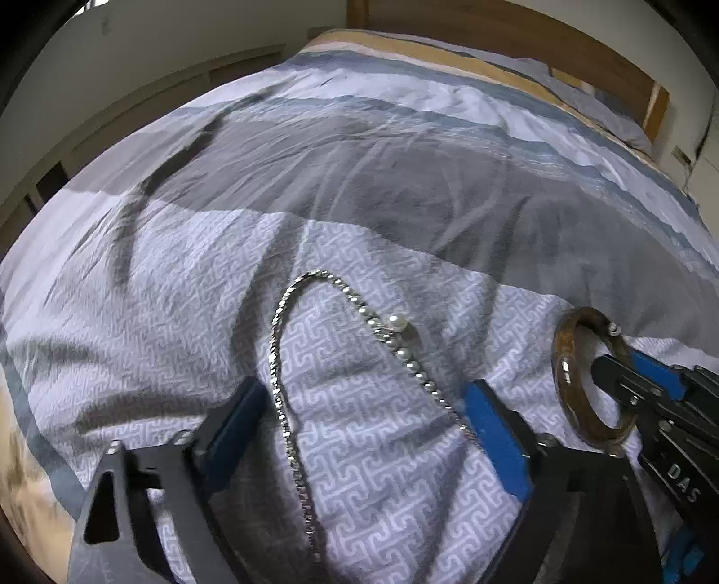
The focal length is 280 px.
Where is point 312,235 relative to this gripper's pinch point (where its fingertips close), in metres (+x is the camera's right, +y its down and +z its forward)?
(-0.026, -0.069, 0.001)

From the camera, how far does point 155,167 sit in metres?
0.184

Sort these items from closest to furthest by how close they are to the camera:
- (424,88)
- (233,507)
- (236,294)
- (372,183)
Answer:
(233,507)
(236,294)
(372,183)
(424,88)

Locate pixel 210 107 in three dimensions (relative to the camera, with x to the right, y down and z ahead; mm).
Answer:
(-250, -321, 308)

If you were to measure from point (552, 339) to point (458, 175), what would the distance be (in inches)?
5.17

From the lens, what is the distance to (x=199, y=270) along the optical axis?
0.119 meters

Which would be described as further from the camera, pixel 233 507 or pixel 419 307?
pixel 419 307

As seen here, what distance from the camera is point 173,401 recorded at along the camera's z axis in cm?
8.3

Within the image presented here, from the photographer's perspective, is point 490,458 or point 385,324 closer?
point 490,458

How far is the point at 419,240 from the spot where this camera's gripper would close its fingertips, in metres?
0.073

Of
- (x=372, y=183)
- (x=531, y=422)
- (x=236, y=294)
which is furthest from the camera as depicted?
(x=372, y=183)

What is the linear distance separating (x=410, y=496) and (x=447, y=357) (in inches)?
2.06

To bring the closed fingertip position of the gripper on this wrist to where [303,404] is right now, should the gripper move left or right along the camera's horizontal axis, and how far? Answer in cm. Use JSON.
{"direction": "left", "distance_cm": 2.1}

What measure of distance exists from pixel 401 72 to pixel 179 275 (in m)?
0.701

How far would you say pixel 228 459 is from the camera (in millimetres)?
65

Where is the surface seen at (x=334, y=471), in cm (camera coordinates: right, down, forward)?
(-1.0, 5.2, 7.6)

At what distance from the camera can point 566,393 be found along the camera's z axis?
3.52 inches

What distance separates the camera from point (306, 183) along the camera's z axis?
0.519 feet

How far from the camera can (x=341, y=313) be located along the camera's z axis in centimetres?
10.8

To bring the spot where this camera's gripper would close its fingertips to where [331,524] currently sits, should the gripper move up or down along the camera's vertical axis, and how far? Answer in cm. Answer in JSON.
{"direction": "down", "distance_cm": 3.3}

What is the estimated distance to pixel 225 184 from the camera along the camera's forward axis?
0.530 feet

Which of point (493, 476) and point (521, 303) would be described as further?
point (521, 303)

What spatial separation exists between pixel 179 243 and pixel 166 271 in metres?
0.021

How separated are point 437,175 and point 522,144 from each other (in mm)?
178

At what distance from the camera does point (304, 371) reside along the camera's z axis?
94 millimetres

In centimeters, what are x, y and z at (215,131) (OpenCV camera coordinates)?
(-16.5, -19.2, 22.8)

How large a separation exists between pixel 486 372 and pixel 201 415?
10.8 cm
